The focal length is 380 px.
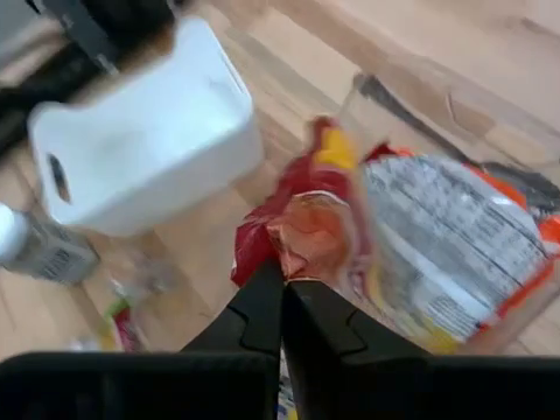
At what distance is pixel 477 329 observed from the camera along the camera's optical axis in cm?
23.1

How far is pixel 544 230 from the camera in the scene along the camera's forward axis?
221mm

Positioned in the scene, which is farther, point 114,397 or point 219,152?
point 219,152

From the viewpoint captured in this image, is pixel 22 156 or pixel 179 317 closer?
pixel 179 317

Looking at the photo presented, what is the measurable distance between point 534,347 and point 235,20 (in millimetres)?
431

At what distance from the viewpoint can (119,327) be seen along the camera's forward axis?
315mm

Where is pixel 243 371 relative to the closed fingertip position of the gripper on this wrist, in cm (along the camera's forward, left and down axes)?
(-7.5, 0.4, -0.4)

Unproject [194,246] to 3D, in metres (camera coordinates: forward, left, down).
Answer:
(0.356, 0.082, 0.035)

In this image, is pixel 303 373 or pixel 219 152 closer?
pixel 303 373

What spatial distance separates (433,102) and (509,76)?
6.6cm

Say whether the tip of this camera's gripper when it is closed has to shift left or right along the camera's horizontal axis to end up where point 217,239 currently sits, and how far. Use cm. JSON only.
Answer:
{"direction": "left", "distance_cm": 6.0}

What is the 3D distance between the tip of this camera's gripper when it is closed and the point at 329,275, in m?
0.013

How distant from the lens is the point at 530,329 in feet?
0.931

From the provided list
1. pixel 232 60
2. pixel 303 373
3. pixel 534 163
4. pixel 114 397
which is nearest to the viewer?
pixel 114 397

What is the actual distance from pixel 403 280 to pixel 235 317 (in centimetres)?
18.6

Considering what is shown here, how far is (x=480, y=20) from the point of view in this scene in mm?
380

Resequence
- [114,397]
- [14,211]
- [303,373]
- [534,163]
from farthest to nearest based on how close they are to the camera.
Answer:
[534,163] → [14,211] → [303,373] → [114,397]

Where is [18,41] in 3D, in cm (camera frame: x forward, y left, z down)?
(51.3, 37.9, -24.4)

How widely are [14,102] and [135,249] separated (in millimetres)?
234

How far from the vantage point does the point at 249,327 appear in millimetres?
65

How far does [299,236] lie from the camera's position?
0.110 metres

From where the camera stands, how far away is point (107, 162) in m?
0.405

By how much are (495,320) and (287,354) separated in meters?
0.191

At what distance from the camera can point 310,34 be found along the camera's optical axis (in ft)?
1.368

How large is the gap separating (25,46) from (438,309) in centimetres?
60.6

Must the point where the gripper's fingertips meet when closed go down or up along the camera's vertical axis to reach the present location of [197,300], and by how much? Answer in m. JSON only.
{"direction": "down", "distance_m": 0.063}

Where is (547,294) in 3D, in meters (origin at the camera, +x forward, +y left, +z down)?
(0.290, -0.193, 0.061)
